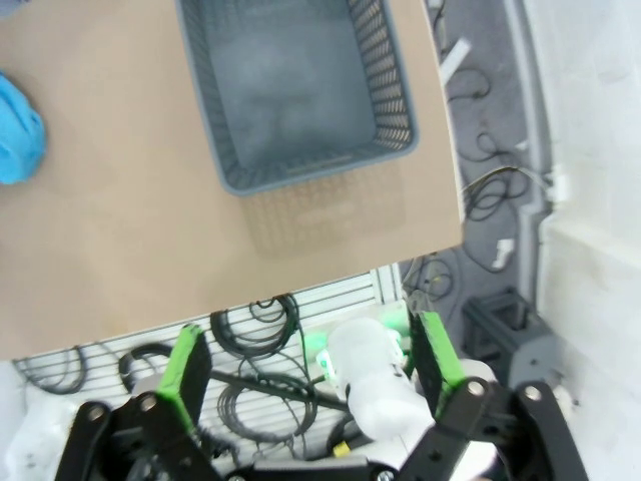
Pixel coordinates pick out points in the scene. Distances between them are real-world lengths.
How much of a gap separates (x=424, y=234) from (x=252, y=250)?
264mm

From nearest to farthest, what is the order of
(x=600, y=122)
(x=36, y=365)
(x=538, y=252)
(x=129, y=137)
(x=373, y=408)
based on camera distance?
(x=129, y=137)
(x=373, y=408)
(x=36, y=365)
(x=600, y=122)
(x=538, y=252)

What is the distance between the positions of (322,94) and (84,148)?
35.3 cm

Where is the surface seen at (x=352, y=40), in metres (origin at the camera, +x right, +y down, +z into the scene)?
(0.044, -0.288, 0.447)

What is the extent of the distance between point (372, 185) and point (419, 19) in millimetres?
266

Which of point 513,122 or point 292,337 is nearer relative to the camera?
point 292,337

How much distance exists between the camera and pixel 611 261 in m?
1.127

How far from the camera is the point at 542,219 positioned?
1.566m

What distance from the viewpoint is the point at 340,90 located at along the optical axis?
18.40 inches

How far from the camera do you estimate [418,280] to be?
5.323ft

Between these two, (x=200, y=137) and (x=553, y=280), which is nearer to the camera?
(x=200, y=137)

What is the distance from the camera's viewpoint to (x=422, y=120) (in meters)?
0.498

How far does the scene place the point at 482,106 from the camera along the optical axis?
140.0 centimetres

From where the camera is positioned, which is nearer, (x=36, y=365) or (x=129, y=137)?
(x=129, y=137)

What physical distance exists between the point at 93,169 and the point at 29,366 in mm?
610

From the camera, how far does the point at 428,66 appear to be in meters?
0.474

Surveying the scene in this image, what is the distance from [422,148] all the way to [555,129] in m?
1.303

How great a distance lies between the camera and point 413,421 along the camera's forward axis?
1.674ft

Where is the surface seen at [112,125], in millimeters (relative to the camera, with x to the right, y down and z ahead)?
(-294, -174, 437)

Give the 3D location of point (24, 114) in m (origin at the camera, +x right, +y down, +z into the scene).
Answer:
(-0.418, -0.189, 0.365)

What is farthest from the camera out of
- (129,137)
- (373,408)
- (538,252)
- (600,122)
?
(538,252)

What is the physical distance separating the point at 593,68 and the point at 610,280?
850 mm

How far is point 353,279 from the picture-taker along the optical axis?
28.31 inches
